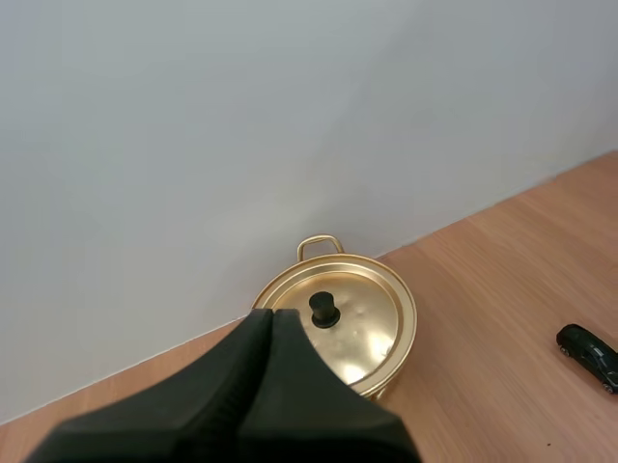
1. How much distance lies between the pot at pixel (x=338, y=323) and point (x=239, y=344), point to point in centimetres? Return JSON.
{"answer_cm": 27.1}
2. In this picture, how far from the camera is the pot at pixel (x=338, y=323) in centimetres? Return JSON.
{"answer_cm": 35.5}
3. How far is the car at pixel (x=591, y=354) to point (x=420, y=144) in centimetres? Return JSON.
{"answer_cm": 26.5}
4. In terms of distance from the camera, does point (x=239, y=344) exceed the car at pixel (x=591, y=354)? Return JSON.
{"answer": false}
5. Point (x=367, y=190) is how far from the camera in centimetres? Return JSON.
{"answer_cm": 44.1}
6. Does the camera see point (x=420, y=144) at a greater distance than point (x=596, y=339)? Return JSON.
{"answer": true}
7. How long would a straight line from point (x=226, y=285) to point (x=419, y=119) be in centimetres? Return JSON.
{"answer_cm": 29.1}
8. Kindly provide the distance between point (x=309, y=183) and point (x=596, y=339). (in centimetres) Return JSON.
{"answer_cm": 31.2}
